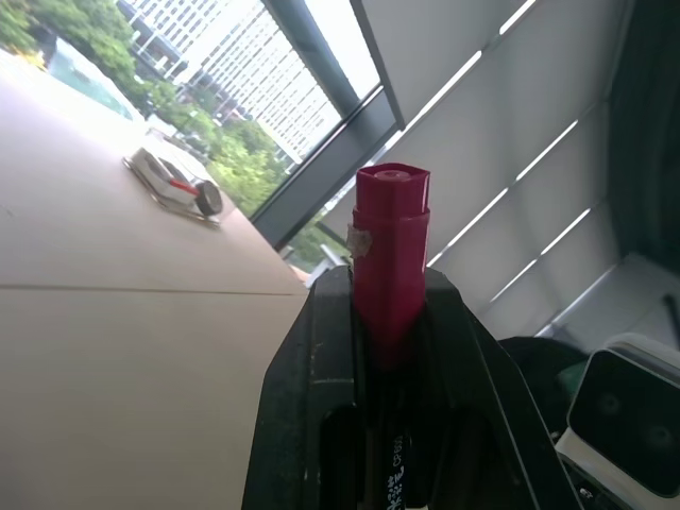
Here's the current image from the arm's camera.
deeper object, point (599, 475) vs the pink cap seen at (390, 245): point (599, 475)
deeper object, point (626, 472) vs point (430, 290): point (626, 472)
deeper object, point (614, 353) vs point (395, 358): point (614, 353)
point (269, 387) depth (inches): 2.5
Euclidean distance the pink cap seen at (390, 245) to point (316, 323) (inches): 0.7
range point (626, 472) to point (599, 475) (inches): 0.4
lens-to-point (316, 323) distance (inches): 2.8
